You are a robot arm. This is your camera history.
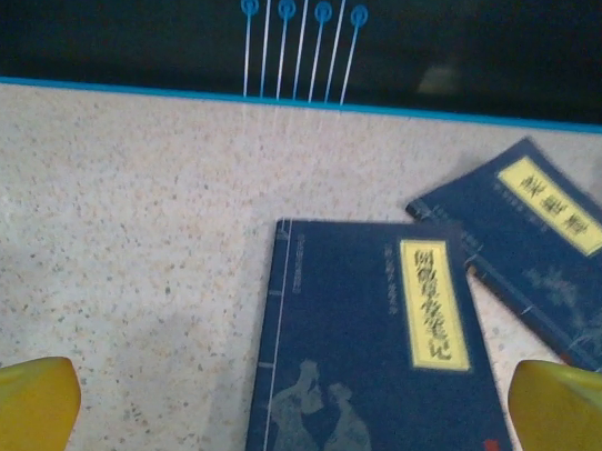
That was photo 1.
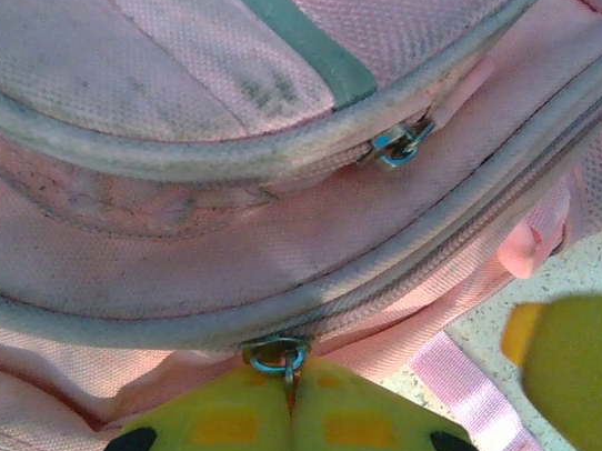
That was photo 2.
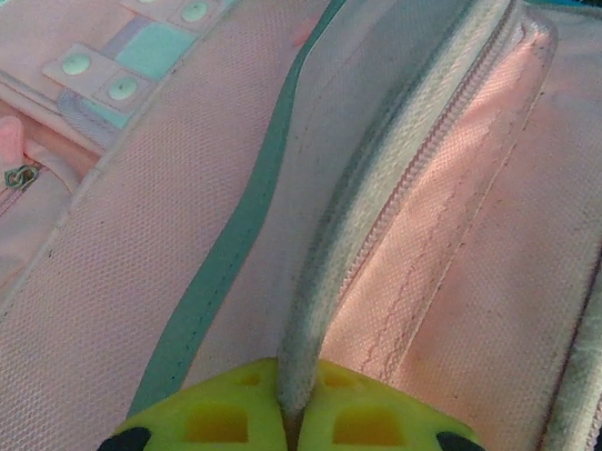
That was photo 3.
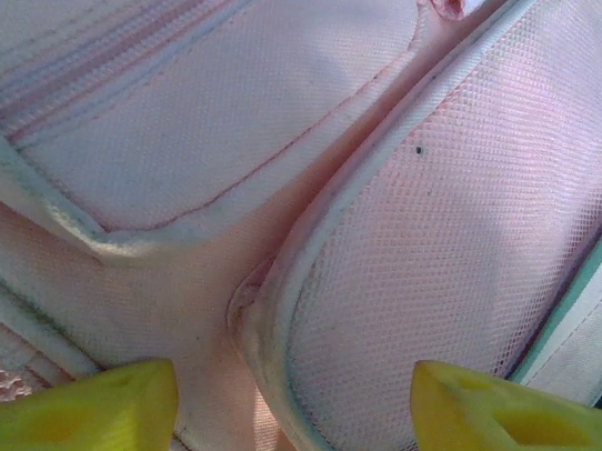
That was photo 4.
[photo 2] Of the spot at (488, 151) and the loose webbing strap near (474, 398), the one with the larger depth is the loose webbing strap near (474, 398).
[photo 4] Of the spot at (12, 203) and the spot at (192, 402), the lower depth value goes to the spot at (12, 203).
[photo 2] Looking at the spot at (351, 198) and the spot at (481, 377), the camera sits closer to the spot at (351, 198).
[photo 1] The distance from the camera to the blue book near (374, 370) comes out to 23.5 cm.
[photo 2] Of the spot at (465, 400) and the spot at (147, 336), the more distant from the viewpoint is the spot at (465, 400).
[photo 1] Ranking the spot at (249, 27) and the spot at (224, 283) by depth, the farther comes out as the spot at (249, 27).
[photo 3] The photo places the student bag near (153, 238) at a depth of 13.5 cm.
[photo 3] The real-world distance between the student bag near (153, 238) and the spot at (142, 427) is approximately 7.9 cm.
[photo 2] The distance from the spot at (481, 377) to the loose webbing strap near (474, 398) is 1.1 cm.
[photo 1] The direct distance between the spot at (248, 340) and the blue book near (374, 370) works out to 7.3 cm.
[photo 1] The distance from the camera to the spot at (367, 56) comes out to 46.7 cm.
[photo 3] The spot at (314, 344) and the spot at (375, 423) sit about 1.6 cm from each other.
